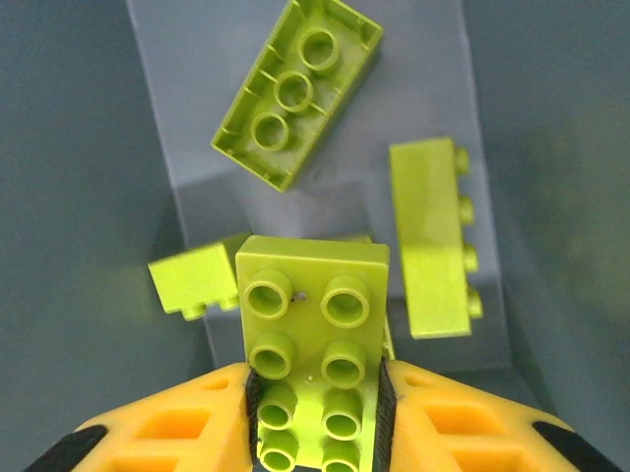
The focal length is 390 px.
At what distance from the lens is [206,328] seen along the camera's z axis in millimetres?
175

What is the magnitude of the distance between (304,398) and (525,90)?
97 mm

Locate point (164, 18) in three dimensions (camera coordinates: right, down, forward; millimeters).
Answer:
(-60, -90, 158)

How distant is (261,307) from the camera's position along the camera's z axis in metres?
0.085

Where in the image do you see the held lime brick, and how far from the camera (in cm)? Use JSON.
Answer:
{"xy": [310, 324], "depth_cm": 8.7}

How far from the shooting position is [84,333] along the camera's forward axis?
0.110m

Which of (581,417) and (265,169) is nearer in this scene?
(581,417)

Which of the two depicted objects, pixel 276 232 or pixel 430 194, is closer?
pixel 430 194

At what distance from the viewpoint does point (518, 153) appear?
0.113m

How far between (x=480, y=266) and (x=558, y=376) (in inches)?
1.95

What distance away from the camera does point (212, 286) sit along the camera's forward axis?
0.138 m

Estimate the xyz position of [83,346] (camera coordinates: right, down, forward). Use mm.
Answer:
(-65, 31, 109)

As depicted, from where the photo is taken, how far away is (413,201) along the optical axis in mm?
122

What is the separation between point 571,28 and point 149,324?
0.146 metres

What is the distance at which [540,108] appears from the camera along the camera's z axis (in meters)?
0.094

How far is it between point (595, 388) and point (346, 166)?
0.105m

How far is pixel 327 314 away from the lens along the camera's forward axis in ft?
0.267

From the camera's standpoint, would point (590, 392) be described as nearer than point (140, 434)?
No
